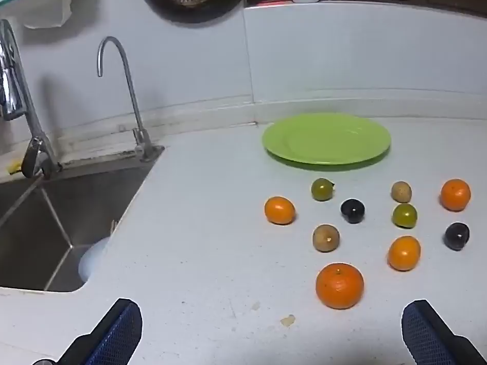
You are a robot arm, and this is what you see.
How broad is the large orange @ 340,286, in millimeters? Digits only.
42
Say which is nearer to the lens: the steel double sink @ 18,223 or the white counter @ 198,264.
white counter
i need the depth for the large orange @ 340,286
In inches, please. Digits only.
9.9
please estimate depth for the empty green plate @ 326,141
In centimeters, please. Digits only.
54.5
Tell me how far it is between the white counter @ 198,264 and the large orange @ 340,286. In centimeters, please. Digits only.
15.4
